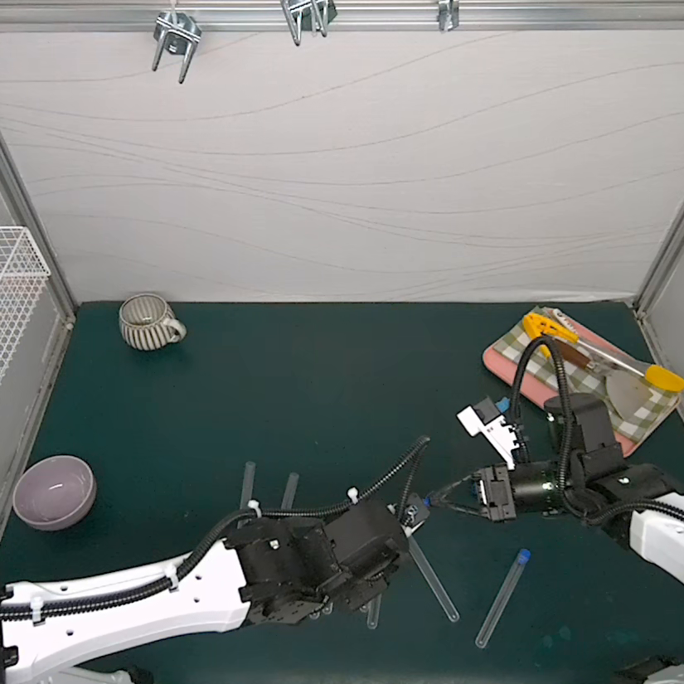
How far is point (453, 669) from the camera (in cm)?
79.6
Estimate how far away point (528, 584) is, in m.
0.874
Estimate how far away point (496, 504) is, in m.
0.683
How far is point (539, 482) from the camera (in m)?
0.691
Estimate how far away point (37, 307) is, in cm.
78.7
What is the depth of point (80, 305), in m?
1.247
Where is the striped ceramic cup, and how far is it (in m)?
(148, 324), 1.105 m
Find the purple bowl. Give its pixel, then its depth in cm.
(57, 492), 93.8 cm
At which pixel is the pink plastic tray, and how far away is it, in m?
(601, 338), 1.168 m
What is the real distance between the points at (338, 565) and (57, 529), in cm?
51.6
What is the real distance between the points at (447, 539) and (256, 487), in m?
0.306
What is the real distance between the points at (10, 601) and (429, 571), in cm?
59.5
